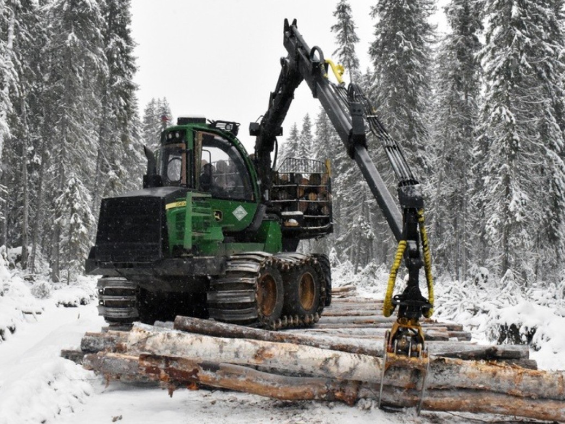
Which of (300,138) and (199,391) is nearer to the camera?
(199,391)

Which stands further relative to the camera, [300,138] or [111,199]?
[300,138]

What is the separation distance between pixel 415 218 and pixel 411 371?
1.55 metres

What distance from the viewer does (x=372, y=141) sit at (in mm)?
26729

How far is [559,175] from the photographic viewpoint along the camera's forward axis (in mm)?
23095

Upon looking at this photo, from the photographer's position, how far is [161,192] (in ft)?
25.7

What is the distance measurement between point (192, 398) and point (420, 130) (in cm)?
2279

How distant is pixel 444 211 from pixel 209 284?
2399 cm

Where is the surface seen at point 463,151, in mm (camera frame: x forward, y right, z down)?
(26927, 9795, -3289)

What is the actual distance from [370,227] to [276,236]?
2119cm

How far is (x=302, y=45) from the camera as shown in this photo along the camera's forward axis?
9.22m

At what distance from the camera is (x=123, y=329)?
8.36 metres

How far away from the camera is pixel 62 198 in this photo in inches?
900

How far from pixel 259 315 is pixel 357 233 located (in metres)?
24.5

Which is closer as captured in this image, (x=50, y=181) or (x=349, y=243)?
(x=50, y=181)

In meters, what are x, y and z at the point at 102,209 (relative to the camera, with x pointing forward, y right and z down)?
(7.85, -2.83, -0.04)

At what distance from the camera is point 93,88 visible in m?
25.9

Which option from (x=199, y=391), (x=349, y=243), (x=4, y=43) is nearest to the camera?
(x=199, y=391)

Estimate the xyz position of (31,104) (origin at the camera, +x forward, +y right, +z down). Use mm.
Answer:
(26327, -13221, -5669)

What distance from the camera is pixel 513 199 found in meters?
19.0

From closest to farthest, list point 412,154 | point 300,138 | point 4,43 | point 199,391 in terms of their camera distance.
point 199,391 → point 4,43 → point 412,154 → point 300,138

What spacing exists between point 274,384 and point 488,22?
1948 centimetres

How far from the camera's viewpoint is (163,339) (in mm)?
5427
